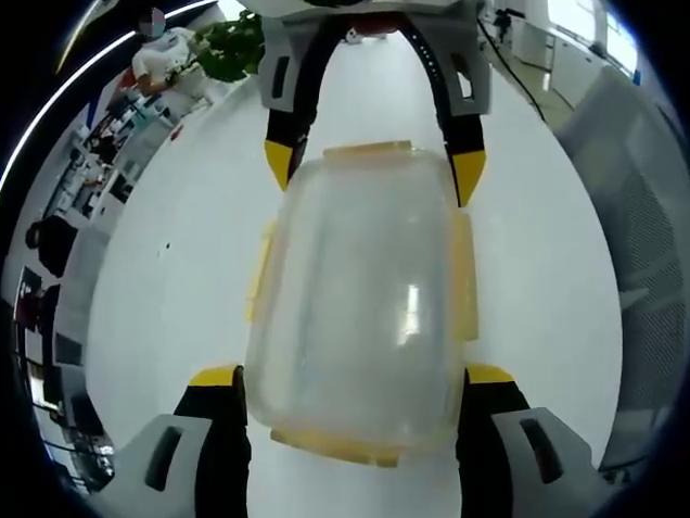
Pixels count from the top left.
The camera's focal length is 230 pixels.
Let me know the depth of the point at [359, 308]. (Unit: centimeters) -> Measured from the camera, the point at [359, 308] is 12.4 centimeters away.
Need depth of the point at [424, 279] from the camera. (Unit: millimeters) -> The depth of the point at [424, 279] is 122 millimeters.
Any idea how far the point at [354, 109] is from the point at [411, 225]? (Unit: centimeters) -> In the real scene, the point at [354, 109] and the point at [411, 225] are separated by 26.1 centimeters, point to point.
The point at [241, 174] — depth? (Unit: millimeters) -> Measured from the camera, the point at [241, 174] is 300 millimeters away.
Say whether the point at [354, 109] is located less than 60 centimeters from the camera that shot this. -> Yes
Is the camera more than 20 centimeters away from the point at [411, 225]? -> No
